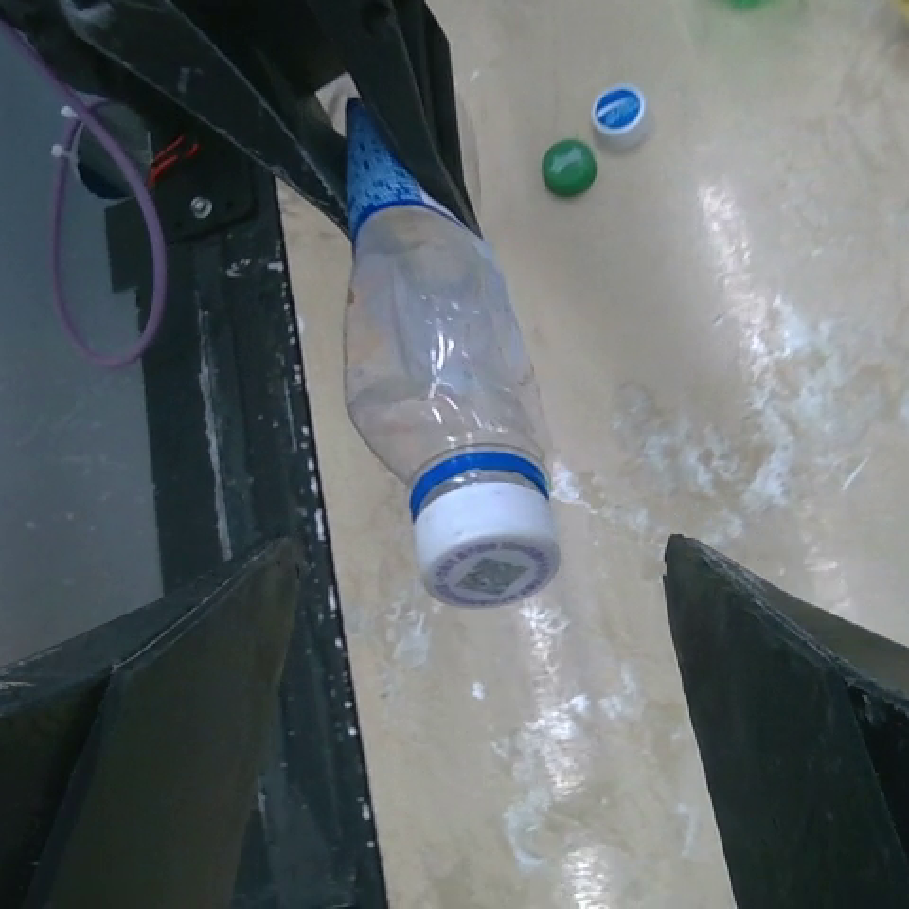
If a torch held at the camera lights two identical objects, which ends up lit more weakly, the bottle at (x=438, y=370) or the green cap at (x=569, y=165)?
The green cap

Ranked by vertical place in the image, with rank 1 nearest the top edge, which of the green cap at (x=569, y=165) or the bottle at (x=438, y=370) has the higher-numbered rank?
The bottle

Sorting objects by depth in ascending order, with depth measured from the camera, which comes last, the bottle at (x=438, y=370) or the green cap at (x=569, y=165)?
The green cap

